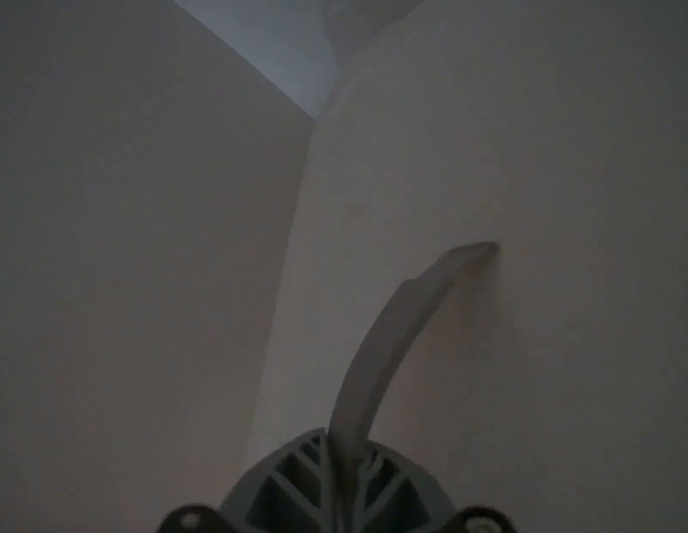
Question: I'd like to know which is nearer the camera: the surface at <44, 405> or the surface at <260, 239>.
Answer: surface at <44, 405>

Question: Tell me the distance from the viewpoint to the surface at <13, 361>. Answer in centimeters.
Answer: 27.4

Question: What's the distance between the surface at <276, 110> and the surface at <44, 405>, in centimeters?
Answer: 39.1

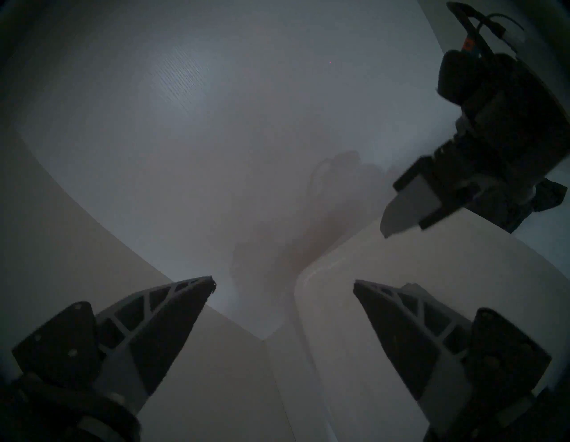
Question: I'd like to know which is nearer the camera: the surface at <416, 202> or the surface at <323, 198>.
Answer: surface at <416, 202>

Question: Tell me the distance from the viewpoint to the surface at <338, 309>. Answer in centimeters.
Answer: 30.8

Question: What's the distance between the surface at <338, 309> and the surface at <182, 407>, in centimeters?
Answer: 27.2

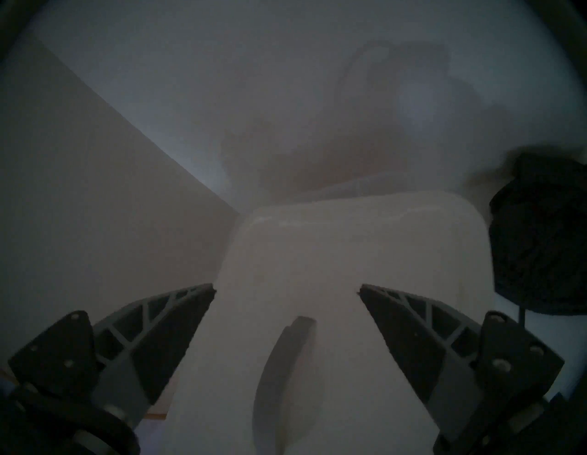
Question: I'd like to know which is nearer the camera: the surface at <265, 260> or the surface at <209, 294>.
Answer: surface at <209, 294>

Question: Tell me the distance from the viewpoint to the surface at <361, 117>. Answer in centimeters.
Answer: 35.0

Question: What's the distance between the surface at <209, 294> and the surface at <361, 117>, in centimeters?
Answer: 35.8

